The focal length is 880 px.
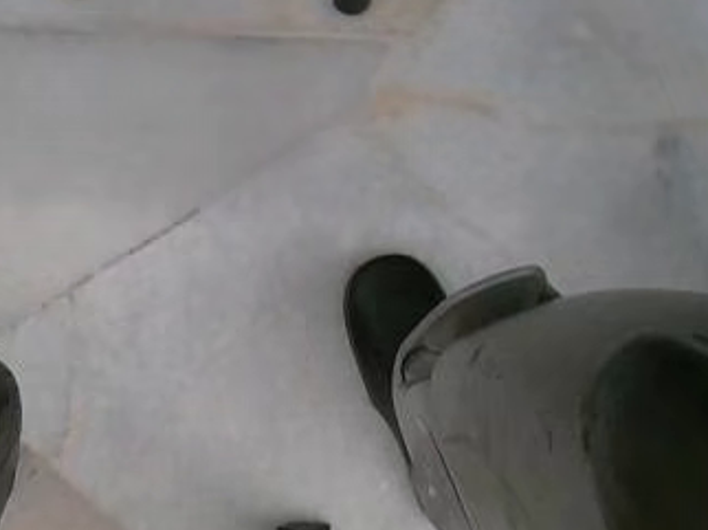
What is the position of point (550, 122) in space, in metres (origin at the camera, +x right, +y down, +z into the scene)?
(0.124, -0.090, 0.601)

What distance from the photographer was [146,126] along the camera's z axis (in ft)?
1.900

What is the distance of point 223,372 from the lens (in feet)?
1.912

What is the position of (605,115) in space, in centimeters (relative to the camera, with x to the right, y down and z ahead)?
(15.9, -9.4, 60.4)

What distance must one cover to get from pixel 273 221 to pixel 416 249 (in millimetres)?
96

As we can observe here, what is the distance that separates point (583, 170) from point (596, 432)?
51.8cm

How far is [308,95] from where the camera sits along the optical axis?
588 mm

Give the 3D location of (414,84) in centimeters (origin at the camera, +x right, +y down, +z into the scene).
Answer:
(3.7, -11.5, 59.4)

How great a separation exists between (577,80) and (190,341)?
30.3 cm

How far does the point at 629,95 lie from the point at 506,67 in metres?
0.081

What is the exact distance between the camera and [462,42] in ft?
1.958

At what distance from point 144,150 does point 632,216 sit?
32.2 cm

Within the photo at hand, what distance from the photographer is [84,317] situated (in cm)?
57.5

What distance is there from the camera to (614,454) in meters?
0.099

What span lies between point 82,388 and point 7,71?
216mm

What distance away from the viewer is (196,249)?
1.910ft

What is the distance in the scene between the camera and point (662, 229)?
0.606 meters

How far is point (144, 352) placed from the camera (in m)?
0.578
